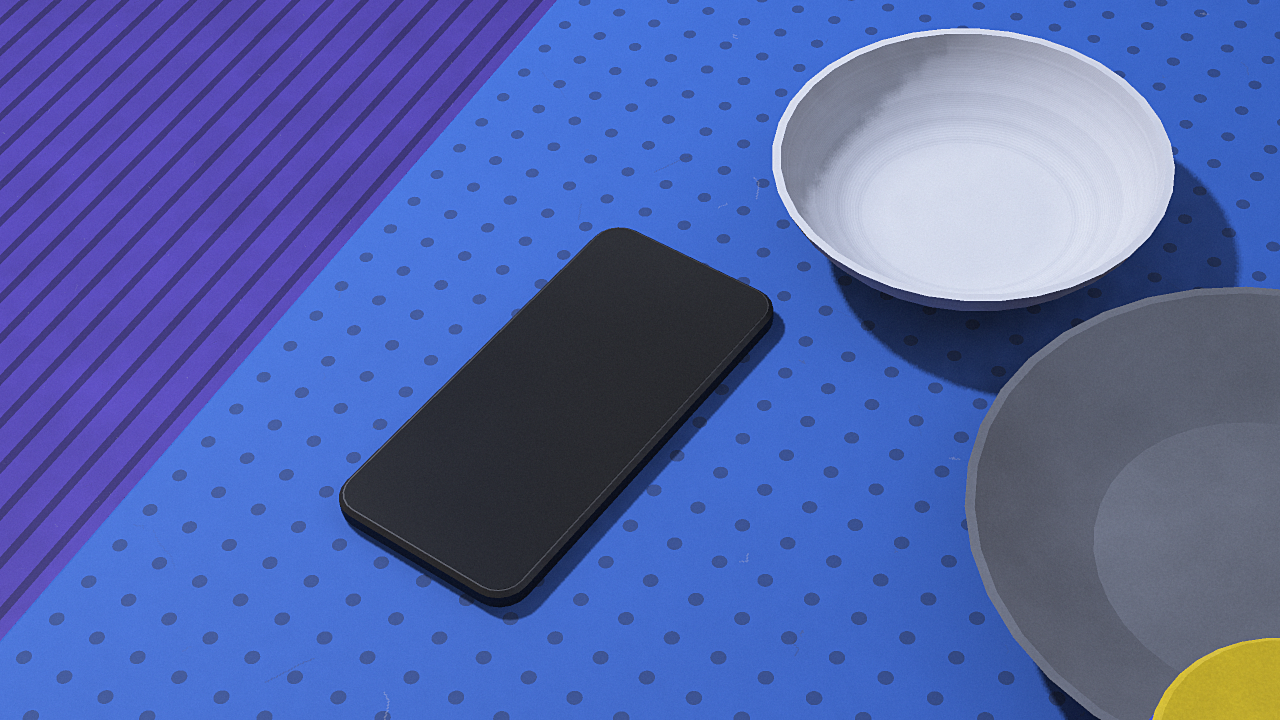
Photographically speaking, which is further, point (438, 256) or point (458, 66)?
point (458, 66)

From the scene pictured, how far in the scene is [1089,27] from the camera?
32.23 inches

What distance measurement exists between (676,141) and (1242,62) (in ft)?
0.717

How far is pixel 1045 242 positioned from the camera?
73.7cm

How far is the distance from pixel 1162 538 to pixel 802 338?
14.1cm

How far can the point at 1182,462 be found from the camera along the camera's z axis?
0.669 metres

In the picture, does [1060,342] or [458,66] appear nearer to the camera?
[1060,342]

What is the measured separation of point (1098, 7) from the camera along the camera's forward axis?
0.826m

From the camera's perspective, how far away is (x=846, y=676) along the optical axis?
0.627 metres

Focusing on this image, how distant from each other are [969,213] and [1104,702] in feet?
0.713

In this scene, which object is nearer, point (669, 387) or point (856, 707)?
point (856, 707)

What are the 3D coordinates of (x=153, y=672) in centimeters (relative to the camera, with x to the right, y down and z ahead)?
(-14.8, 9.5, 64.1)

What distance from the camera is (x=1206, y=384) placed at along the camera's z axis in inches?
26.87

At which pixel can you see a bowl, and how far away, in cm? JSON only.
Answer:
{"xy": [972, 168], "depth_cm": 76.3}

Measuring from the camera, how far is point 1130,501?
2.164ft

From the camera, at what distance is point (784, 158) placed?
0.735 meters

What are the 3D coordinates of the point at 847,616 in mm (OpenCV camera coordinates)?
(63, 78, 641)

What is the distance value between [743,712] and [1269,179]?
29.3 centimetres
